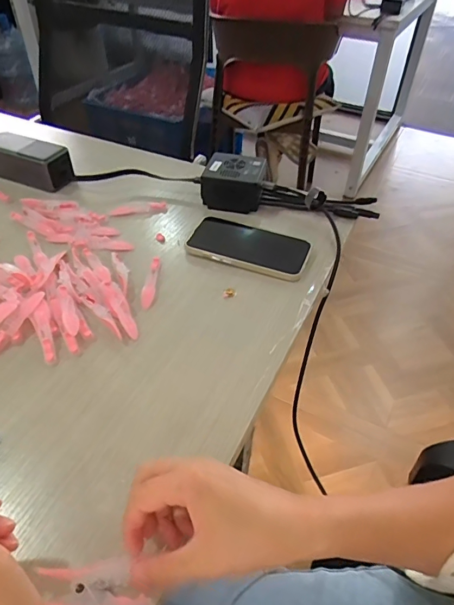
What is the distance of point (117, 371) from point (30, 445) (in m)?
0.10

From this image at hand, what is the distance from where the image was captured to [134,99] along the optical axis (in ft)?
5.65

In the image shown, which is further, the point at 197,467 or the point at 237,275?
the point at 237,275

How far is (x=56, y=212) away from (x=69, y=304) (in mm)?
184

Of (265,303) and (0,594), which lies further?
(265,303)

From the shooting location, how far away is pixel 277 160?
1865mm

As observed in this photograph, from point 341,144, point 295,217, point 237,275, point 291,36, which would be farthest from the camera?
point 341,144

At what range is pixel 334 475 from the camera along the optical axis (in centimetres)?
110.5

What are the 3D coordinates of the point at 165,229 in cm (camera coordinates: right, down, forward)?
(-8.0, -9.5, 56.8)

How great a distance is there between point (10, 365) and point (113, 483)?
0.16m

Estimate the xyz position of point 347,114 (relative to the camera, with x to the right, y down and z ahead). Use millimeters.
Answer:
(669, -1042, 2421)

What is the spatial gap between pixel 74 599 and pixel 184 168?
58.6 centimetres

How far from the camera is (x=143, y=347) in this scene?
42.9cm

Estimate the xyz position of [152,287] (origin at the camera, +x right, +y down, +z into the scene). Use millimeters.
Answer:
(-83, -17, 488)

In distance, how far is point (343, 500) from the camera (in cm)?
29.4

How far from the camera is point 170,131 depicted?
5.397 feet

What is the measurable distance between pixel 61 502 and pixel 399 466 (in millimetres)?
1000

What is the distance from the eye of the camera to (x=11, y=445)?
362 millimetres

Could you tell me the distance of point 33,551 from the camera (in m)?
0.30

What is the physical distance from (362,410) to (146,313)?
3.054 feet

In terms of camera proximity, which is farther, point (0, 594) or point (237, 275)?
point (237, 275)

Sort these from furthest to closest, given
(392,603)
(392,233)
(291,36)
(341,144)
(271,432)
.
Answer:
(341,144), (392,233), (291,36), (271,432), (392,603)

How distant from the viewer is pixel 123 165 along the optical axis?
0.73 meters
